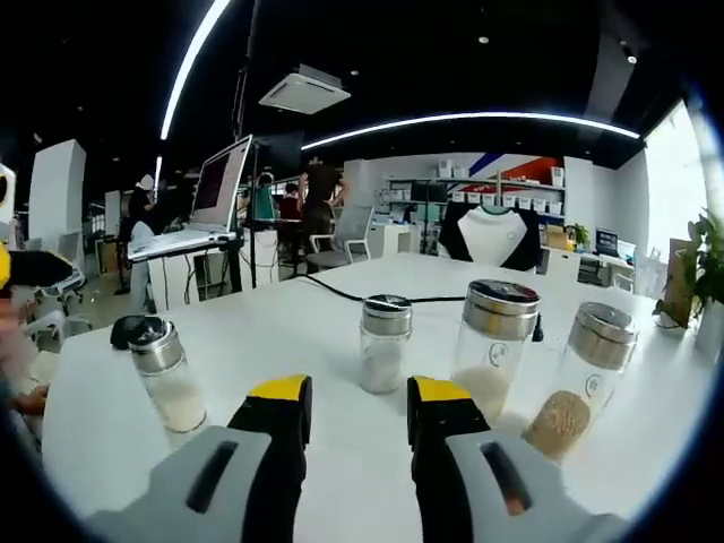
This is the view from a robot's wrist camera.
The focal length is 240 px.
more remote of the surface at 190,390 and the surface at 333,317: the surface at 333,317
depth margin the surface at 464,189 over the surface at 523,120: 5.6 ft
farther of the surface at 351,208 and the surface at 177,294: the surface at 351,208
